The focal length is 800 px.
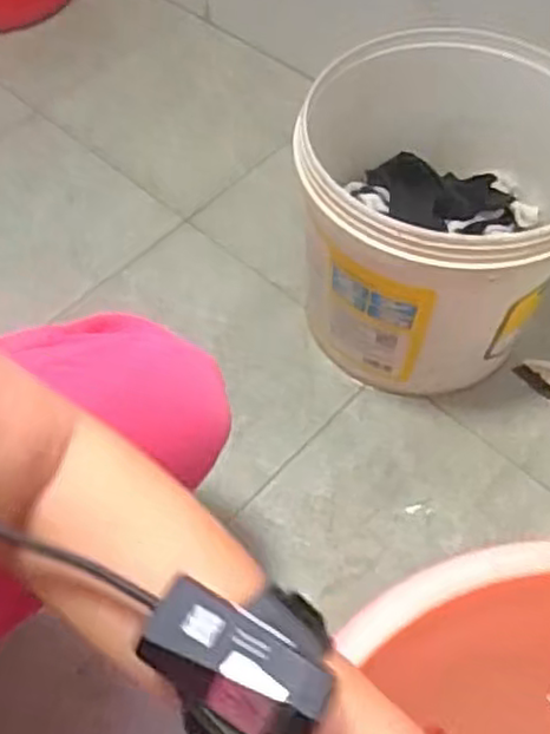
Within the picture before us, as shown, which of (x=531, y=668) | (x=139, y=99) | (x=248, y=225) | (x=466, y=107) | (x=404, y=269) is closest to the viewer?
(x=531, y=668)

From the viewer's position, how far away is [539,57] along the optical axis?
71.0 cm

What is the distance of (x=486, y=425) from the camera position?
806 millimetres

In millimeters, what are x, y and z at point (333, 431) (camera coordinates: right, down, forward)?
(57, 62, 809)

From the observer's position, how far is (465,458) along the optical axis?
31.25 inches

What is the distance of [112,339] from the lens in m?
0.493

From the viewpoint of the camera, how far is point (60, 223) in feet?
3.089

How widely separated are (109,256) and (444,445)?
432 millimetres

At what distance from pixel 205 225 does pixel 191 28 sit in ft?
1.345

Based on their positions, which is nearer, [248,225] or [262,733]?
[262,733]

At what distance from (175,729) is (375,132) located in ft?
2.036

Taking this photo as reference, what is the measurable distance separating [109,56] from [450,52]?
586 millimetres

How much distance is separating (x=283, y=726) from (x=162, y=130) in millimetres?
894

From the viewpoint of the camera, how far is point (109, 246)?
0.932 meters

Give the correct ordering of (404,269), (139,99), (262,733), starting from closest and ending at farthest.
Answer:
(262,733)
(404,269)
(139,99)

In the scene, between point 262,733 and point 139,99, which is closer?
point 262,733

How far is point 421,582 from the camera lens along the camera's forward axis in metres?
0.401

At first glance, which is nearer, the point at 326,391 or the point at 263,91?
the point at 326,391

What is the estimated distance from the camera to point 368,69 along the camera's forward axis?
0.795 meters

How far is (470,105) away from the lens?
79.6 centimetres

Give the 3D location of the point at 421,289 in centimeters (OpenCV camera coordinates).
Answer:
(11.7, -6.3, 64.7)

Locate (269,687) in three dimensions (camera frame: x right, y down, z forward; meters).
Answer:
(-0.002, 0.105, 0.277)

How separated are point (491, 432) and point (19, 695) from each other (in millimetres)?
484
